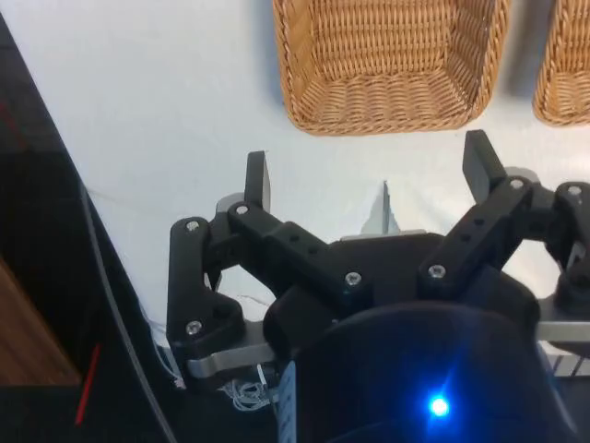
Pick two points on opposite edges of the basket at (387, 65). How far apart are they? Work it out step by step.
Physical span ≈ 19.8 cm
Edges: (280, 67), (498, 67)
Apparent span = 498 - 280 = 218 px
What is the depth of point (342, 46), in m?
0.556
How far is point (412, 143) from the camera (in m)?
0.654
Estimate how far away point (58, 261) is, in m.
1.378
